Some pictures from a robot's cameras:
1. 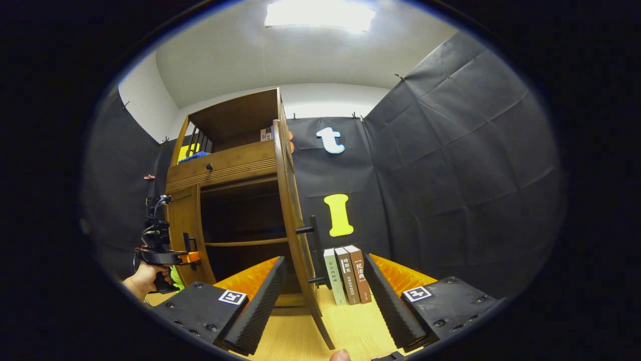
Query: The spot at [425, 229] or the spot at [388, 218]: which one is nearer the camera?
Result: the spot at [425, 229]
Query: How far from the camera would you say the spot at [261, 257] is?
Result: 70.8 cm
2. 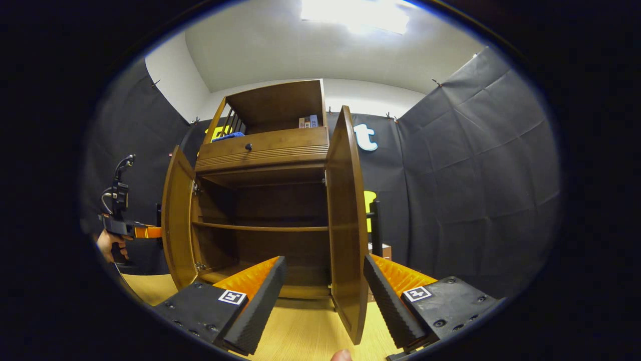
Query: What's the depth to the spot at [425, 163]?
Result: 99.5 cm
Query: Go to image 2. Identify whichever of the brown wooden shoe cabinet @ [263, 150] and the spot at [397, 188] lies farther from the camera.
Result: the spot at [397, 188]
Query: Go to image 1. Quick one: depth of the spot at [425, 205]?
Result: 81.4 cm
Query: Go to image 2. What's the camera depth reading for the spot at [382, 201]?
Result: 111.5 cm
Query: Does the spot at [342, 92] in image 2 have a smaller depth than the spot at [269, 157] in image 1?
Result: no
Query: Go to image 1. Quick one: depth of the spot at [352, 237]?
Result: 106.6 cm
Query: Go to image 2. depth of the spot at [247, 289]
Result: 7.8 cm
